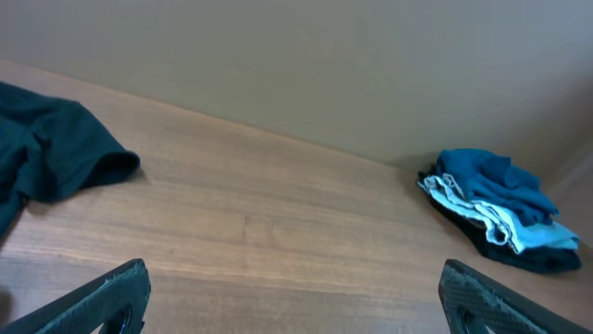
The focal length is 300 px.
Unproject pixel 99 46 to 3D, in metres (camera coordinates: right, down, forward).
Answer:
(-0.326, -0.200, 0.492)

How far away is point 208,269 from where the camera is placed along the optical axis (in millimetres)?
296

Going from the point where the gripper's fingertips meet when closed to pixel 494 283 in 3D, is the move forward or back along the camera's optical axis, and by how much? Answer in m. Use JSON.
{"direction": "back", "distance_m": 0.020}

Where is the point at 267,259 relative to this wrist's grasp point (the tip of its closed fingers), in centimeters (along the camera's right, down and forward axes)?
(-3.2, 6.8, 24.0)

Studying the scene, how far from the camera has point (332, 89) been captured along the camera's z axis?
1.974ft

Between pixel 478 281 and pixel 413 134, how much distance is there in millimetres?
672

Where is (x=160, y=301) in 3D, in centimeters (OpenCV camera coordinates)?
(-11.5, 11.2, 25.2)

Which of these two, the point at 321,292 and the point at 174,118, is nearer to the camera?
the point at 321,292

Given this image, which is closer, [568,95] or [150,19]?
[150,19]

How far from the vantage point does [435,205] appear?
2.069 ft

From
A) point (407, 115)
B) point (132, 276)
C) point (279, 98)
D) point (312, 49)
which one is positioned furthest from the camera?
point (407, 115)

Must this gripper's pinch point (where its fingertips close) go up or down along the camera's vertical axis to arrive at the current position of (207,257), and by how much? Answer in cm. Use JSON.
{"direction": "down", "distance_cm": 5.8}

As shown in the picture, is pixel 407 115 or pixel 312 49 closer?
pixel 312 49

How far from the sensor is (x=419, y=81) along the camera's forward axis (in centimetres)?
62.0

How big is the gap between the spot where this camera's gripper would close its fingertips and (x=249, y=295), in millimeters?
217

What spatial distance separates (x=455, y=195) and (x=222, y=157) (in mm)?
452

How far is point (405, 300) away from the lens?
0.36m

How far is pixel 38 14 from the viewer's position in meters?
0.45

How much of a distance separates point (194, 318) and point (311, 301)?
4.66 inches

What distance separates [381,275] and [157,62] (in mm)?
493

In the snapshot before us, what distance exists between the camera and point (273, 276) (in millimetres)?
319

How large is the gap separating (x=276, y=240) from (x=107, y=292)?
0.979 ft

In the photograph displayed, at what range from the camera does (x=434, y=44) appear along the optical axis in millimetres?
578

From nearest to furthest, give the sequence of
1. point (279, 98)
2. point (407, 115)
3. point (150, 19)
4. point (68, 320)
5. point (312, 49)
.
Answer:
1. point (68, 320)
2. point (150, 19)
3. point (312, 49)
4. point (279, 98)
5. point (407, 115)

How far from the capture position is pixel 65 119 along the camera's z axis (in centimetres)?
38.1

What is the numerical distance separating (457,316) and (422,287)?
0.35 metres

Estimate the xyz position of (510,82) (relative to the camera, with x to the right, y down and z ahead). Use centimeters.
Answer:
(46.9, -18.9, 65.5)
